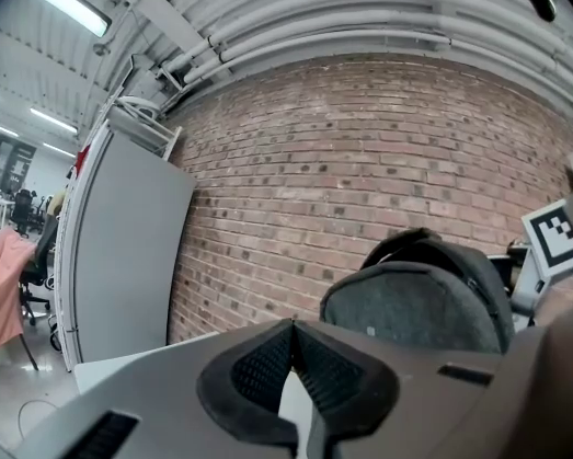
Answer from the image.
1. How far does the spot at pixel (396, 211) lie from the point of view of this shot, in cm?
about 51.7 cm
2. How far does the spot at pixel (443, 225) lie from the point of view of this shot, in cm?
about 44.1 cm
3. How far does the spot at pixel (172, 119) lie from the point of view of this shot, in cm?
about 154.2 cm
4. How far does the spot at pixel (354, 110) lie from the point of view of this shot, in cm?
about 66.4 cm
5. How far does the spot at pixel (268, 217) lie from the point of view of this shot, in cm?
about 71.2 cm
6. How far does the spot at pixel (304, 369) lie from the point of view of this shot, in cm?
about 8.6 cm
